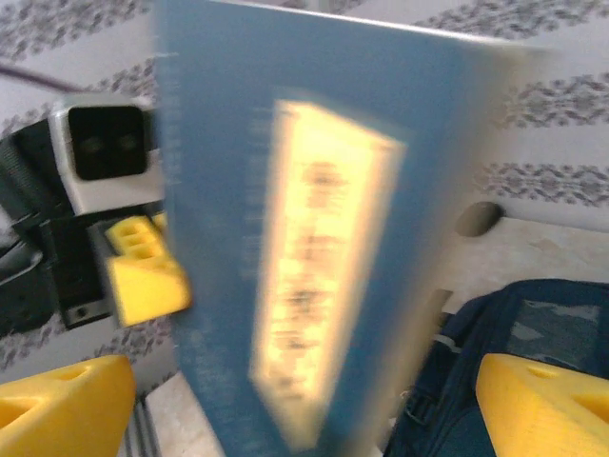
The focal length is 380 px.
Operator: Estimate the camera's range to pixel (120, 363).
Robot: 0.087 m.
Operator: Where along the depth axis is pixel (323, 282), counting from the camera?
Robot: 0.085 m.
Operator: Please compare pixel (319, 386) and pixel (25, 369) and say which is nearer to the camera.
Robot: Pixel (319, 386).
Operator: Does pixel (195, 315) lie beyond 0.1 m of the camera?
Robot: Yes.
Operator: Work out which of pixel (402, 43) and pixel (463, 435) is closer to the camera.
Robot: Pixel (402, 43).
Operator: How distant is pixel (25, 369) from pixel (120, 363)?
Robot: 0.735 m.
